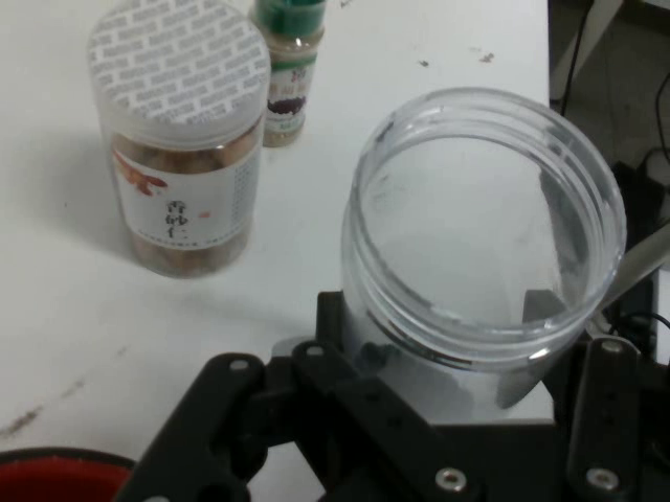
In this image, is the small green-capped spice bottle over 70 centimetres away from the camera?
Answer: no
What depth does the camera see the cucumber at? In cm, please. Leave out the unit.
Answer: not found
